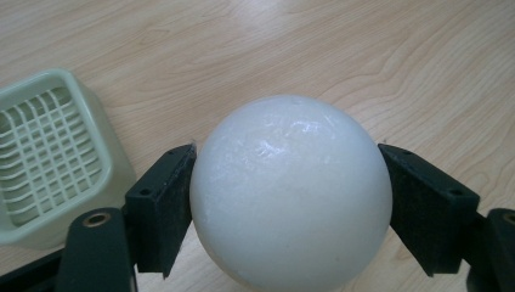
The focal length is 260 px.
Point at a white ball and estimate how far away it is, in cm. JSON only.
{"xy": [290, 191], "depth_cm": 7.3}
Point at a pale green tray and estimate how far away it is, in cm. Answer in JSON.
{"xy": [67, 173], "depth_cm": 18.8}
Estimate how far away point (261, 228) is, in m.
0.072
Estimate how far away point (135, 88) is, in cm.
23.9
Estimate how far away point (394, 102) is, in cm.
23.1
